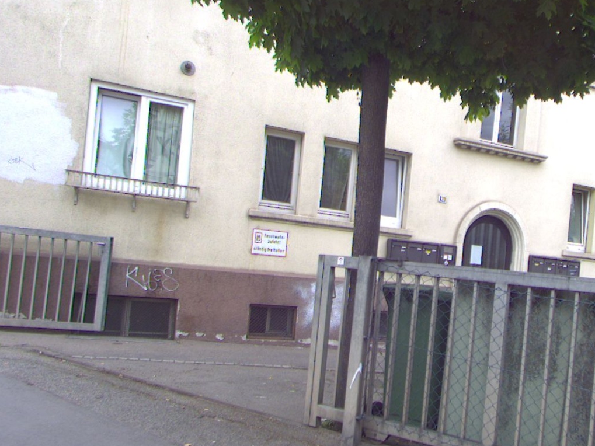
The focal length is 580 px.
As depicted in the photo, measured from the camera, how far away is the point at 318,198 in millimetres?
8407

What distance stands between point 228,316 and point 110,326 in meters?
1.45

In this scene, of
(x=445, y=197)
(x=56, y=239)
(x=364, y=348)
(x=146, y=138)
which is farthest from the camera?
(x=445, y=197)

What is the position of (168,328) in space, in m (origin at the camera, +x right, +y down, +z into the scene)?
(-1.65, 1.35, 7.91)

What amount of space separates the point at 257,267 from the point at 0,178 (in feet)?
10.2

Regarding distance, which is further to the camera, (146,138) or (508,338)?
(146,138)

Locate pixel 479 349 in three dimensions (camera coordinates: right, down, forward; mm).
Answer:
(1137, 765, 3445)

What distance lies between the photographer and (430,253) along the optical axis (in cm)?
867

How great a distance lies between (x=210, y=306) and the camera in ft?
25.9

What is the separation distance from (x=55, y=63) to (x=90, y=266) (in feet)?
7.71

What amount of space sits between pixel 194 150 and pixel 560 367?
5.91m

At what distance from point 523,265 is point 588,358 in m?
6.55

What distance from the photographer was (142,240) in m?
7.79

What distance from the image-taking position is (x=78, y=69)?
25.2 ft

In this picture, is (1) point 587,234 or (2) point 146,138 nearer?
(2) point 146,138

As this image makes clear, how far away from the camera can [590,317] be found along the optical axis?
306cm

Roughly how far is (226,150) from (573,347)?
5.88 meters

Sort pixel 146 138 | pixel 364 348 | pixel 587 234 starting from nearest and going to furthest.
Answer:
1. pixel 146 138
2. pixel 364 348
3. pixel 587 234

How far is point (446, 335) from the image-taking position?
152 inches

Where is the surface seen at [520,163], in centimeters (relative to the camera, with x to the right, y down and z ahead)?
(374, -98, 930)

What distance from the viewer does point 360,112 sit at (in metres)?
4.14

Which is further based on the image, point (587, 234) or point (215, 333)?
point (587, 234)

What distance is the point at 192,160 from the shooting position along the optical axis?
8.00 meters
